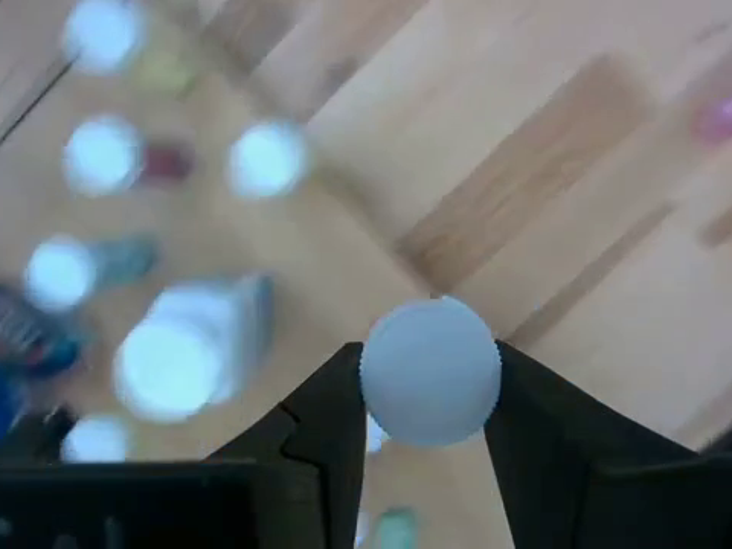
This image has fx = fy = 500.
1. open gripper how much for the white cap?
2.5cm.
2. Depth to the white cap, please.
8.9cm.
